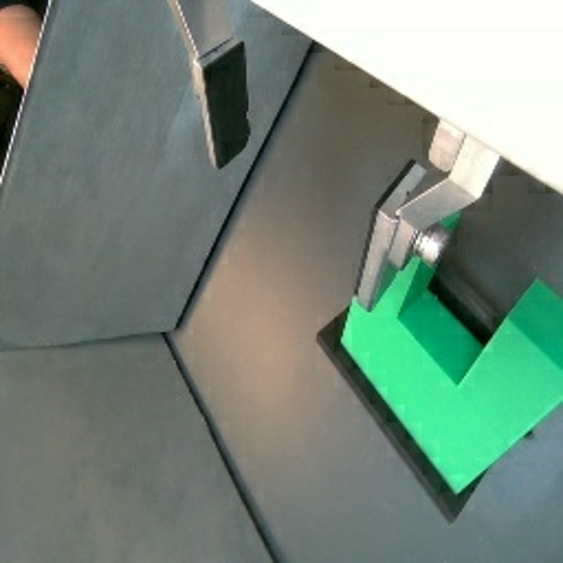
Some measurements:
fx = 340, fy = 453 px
Prompt: Is the spot at [520, 405] further away from the camera than the spot at [295, 495]?
Response: No

Prompt: Straight-line distance, the spot at [36, 385] to the spot at [295, 495]? Round it.
Response: ~30cm

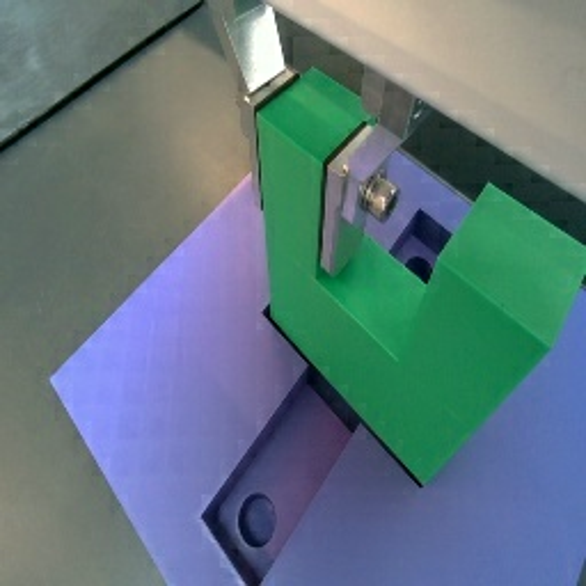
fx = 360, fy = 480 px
Prompt: Is the spot at [401, 101] further away from the camera than the spot at [278, 534]?
Response: No

Prompt: Straight-line distance, the spot at [401, 101] to the spot at [413, 60]? Round it.
Response: ~3cm

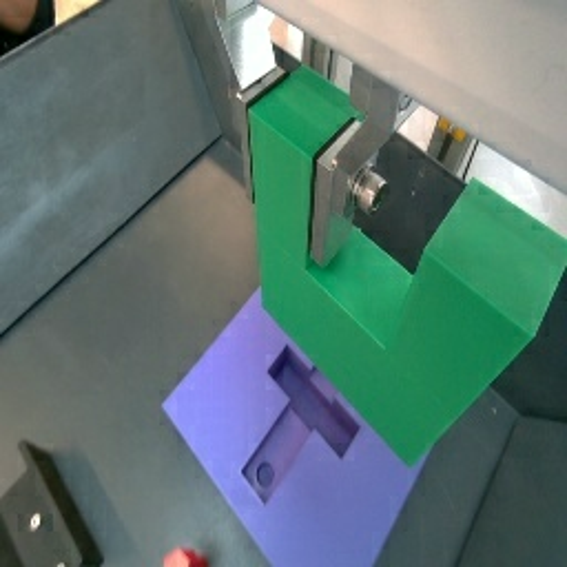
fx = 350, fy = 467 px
Prompt: Is the spot at [344, 138] further away from the camera than the spot at [191, 27]?
Response: No

Prompt: Straight-line distance, the spot at [441, 76] to the spot at [16, 129]? Round it.
Response: ~55cm

